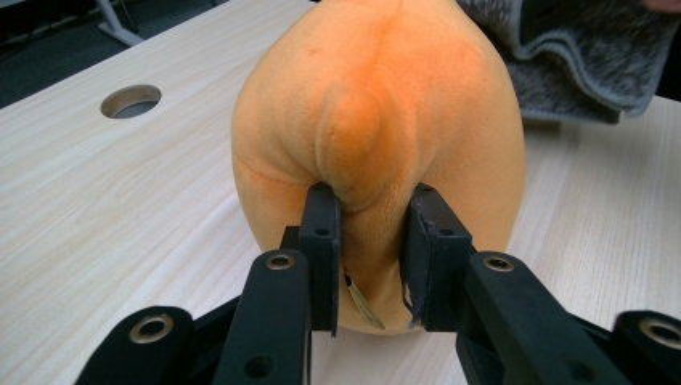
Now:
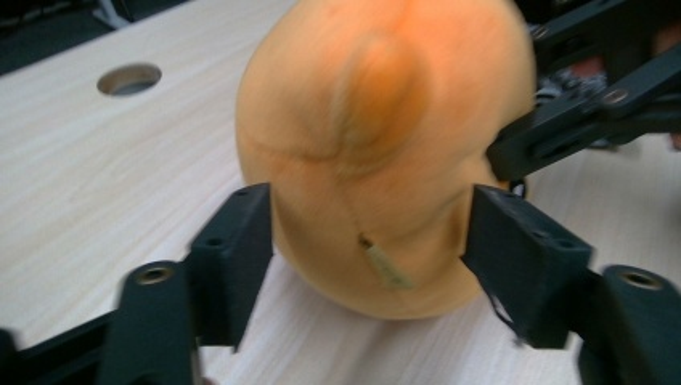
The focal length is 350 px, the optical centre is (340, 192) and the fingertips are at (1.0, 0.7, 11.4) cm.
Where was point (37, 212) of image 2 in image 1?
[47, 235]
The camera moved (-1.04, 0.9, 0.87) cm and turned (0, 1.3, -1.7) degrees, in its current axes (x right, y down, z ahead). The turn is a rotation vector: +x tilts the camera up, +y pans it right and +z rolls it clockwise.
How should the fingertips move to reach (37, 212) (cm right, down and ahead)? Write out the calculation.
In image 1: (47, 235)
Lens distortion: small
With the camera's turn undone = (47, 235) rotated by (0, -1.3, 1.7) degrees = (32, 227)
Parallax in y = 227 - 212 = 15 px
Pixels from centre = 227 - 192 = 35 px
Depth = (focal length * move down - pixels from centre * move ahead) / parallax = (350 * 0.9 - 35 * 0.87) / 15 = (315 - 30.45) / 15 = 284.55 / 15 = 19.0 cm
Right of the camera: about -16.6 cm
Down from the camera: about 1.1 cm
Offset = (right, down, depth) - fingertips = (-16.6, 1.1, 19.0) - (1.0, 0.7, 11.4) = (-17.6, 0.4, 7.6) cm
Is that point where the fingertips would close? no
